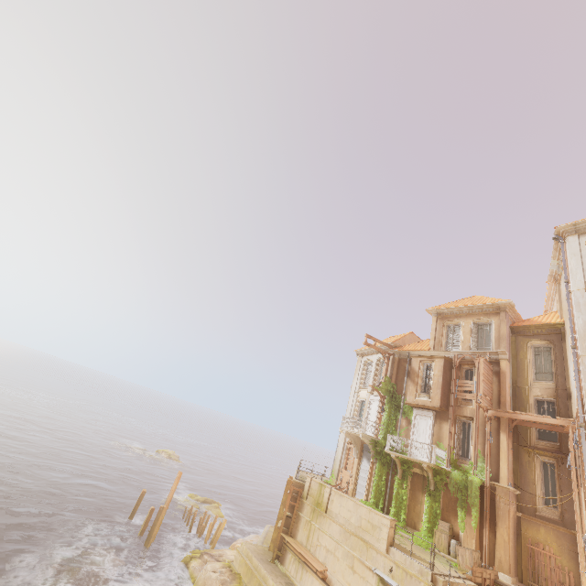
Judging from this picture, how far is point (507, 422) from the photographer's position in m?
18.8

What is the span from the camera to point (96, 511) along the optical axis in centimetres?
2803

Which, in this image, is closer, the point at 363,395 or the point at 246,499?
the point at 363,395

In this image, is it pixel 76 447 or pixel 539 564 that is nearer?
pixel 539 564

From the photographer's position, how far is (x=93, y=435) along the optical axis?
5847 centimetres

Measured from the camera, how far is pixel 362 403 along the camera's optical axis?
29.0m

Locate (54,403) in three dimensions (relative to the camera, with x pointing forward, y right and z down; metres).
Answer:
(79.81, -64.97, 30.05)

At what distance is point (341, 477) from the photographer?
2623cm

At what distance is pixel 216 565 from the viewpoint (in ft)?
69.2

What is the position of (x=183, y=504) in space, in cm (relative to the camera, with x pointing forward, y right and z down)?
(3472, -1297, 2512)

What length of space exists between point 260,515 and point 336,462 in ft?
84.5

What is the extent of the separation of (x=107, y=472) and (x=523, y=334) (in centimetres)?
5055

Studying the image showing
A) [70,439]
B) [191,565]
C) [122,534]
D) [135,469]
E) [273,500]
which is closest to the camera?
[191,565]

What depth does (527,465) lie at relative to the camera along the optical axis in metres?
18.4

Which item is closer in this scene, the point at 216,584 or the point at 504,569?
the point at 504,569

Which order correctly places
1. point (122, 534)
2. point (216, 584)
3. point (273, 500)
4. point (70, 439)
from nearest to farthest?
point (216, 584), point (122, 534), point (70, 439), point (273, 500)

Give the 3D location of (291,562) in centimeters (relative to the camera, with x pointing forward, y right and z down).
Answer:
(1952, -9, 1796)

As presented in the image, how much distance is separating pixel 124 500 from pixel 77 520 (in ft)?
27.2

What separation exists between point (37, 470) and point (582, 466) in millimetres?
47571

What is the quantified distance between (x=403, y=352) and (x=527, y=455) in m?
10.4

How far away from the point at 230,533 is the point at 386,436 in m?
24.0

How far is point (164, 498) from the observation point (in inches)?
1403

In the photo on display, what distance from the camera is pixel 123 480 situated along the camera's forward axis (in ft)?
128
